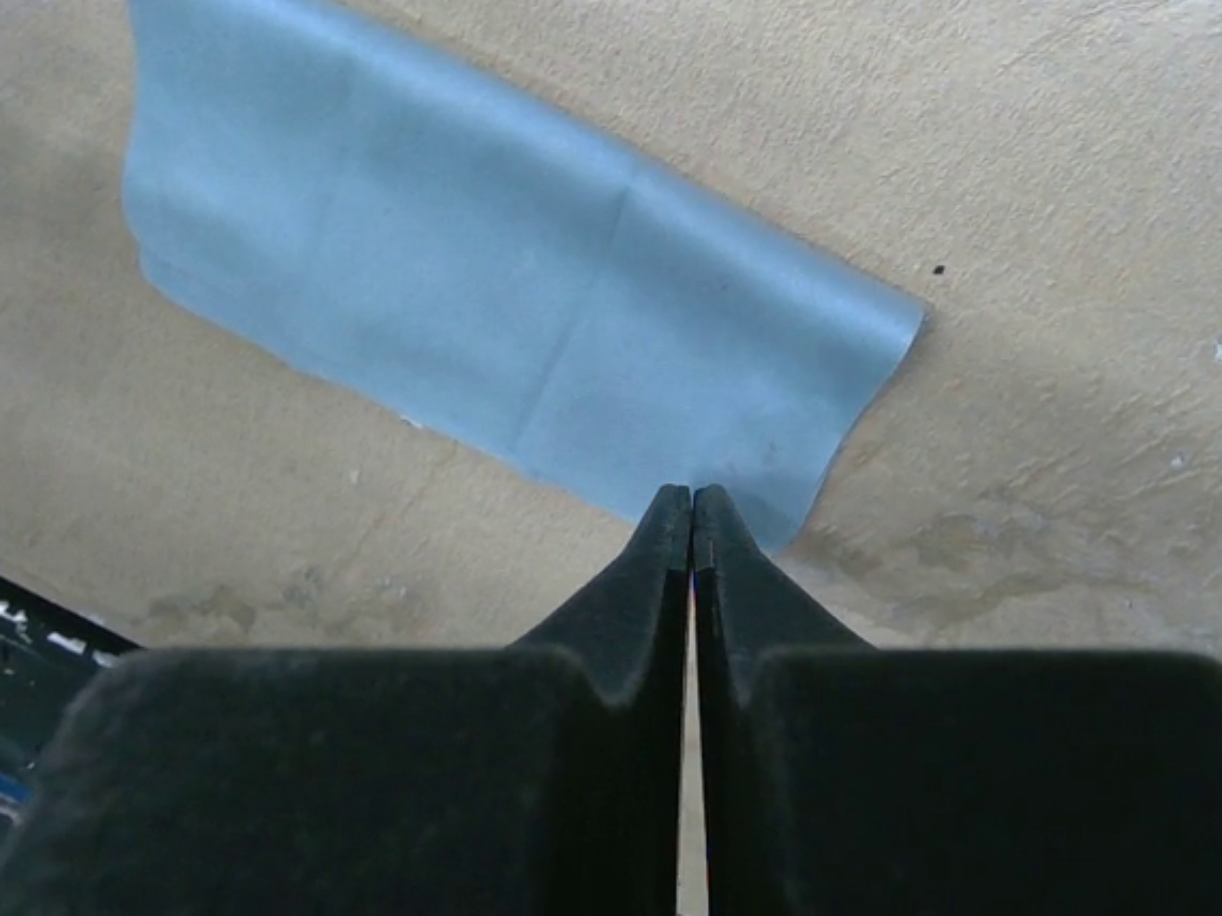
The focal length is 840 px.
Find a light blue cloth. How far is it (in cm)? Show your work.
Location: (450, 251)
Edges: (137, 98), (843, 438)
Size in pixels = √((843 - 137)² + (438 - 98)²) = 784 px
True size ≈ 14.2 cm
Depth = focal length × true size / size in pixels = 840 × 14.2 / 784 = 15.2 cm
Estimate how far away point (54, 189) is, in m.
0.161
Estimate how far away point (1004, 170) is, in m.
0.130
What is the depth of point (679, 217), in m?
0.140
